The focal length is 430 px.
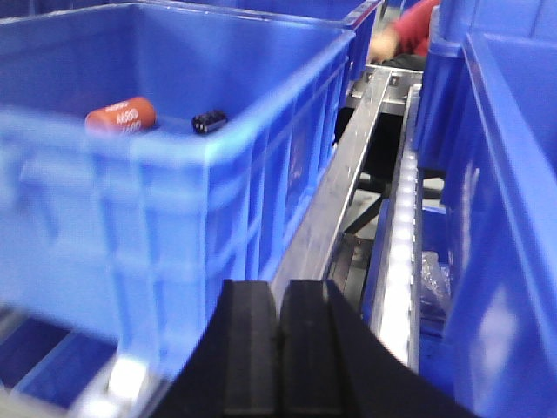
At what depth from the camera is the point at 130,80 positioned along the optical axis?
594 millimetres

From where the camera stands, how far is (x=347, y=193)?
45.6 cm

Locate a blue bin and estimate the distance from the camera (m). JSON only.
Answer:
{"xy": [261, 173], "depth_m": 0.260}

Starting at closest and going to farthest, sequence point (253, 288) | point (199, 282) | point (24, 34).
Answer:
point (253, 288) < point (199, 282) < point (24, 34)

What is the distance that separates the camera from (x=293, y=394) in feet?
0.246

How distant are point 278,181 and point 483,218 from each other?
141 mm

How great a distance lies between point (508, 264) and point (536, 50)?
1.191 feet

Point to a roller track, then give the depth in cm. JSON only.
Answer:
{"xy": [400, 252], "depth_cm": 41.5}

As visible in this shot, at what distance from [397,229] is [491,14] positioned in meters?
0.257

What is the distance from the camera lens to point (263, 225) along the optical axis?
0.307m

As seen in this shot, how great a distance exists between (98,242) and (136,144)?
0.230 feet

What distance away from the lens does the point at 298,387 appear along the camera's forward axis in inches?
3.00

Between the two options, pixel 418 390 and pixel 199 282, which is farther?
pixel 199 282

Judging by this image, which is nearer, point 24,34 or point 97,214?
point 97,214

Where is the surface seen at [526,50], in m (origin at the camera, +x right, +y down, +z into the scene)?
(0.261, -0.153, 0.460)

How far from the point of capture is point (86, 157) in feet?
0.636

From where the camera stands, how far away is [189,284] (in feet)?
0.764

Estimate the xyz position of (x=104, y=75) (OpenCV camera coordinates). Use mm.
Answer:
(-223, -152, 551)

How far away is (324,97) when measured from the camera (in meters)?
0.427

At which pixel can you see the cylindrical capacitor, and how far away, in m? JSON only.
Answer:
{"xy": [209, 120], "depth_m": 0.583}
